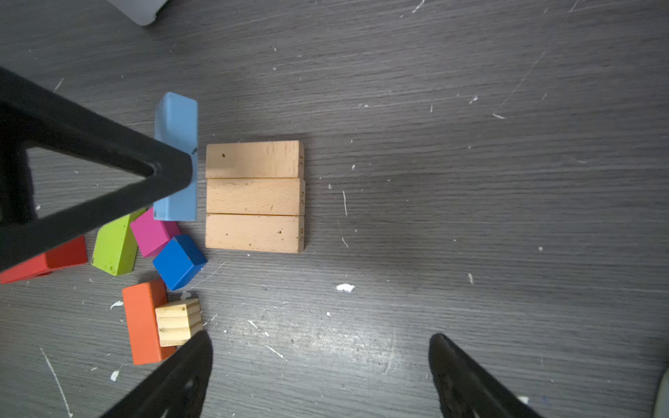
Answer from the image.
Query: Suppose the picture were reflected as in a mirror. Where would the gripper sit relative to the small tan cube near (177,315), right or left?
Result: Left
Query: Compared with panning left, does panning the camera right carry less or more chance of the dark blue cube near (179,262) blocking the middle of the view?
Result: Less
